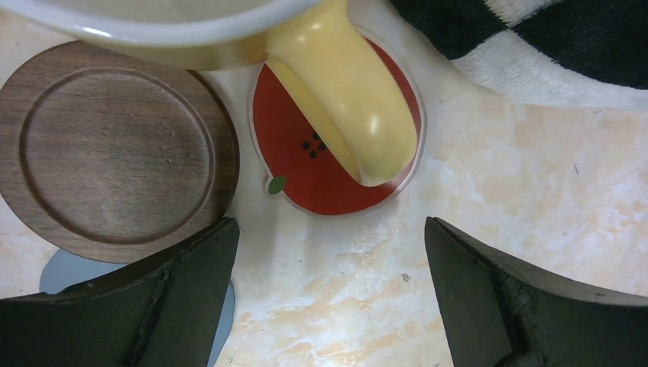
Operator: Horizontally speaking, is the brown coaster at (120, 147) right of the tool tip? Return a boolean.
Robot: False
Operator: how far forward along the gripper's pointing direction is the brown coaster at (120, 147) relative to the finger tips
Roughly is fine. Tell me briefly.
Robot: Approx. 13 millimeters.
